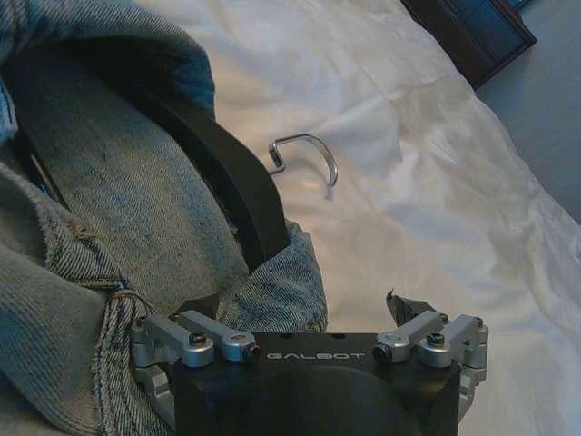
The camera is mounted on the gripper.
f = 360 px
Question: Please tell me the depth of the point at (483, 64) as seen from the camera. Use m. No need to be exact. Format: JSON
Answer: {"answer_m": 2.38}

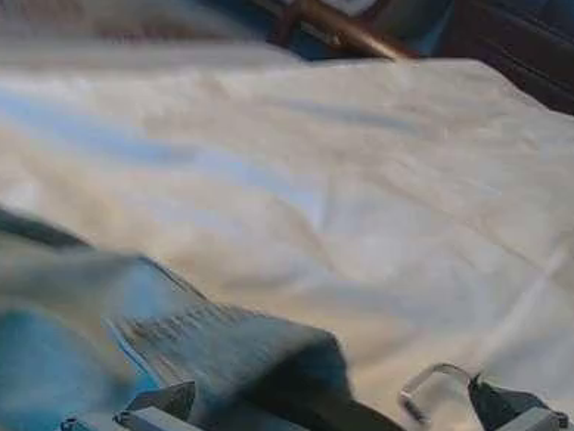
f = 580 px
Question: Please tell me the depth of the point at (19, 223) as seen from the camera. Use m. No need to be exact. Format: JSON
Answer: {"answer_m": 0.34}

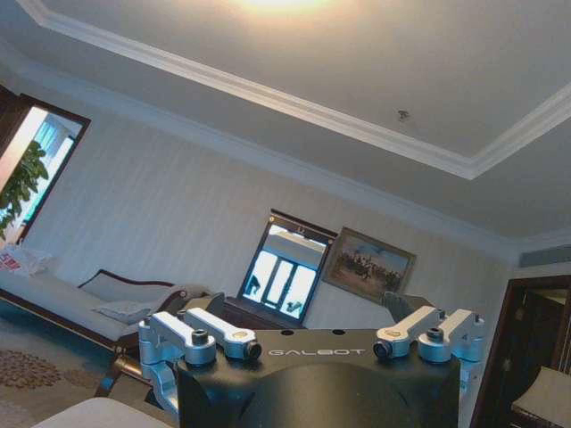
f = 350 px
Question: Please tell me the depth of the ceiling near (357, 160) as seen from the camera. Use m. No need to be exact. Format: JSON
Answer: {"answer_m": 3.34}

